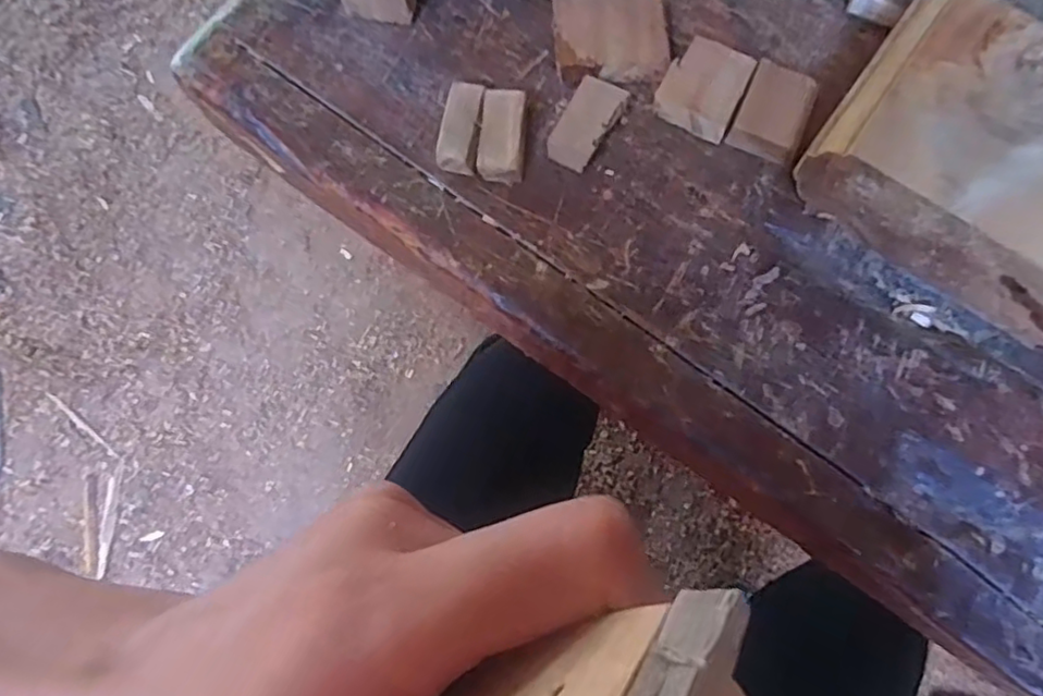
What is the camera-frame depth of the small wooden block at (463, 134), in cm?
25.0
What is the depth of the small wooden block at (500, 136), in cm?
25.2
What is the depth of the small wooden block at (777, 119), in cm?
25.5
